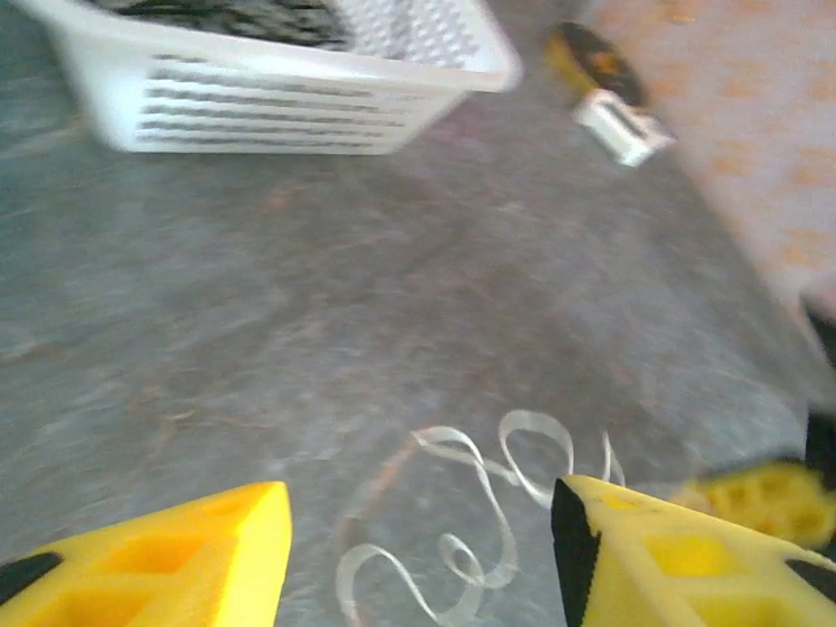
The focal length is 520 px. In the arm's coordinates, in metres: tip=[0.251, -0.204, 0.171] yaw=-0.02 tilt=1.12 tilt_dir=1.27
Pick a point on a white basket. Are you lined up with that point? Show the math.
White basket: at (158, 88)
Where the gripper would land if lowered straight down: (229, 590)
Offset right in the image ≈ -0.085 m
Offset up in the image ≈ 0.190 m
Image right, in the arm's axes = (cos(yaw), sin(yaw)) = (cos(-0.02), sin(-0.02)) = (1.000, -0.020)
Image up, in the arm's axes = (-sin(yaw), cos(yaw)) = (0.020, 1.000)
Move = offset right * image right + offset up * image up = -0.085 * (1.000, -0.020) + 0.190 * (0.020, 1.000) = (-0.081, 0.192) m
Goal = tip + move = (0.251, -0.204) + (-0.081, 0.192) = (0.170, -0.012) m
Distance to move = sqrt((-0.081)^2 + 0.192^2) = 0.208 m
Lined up (within 0.02 m)? 0.208 >= 0.02, so no
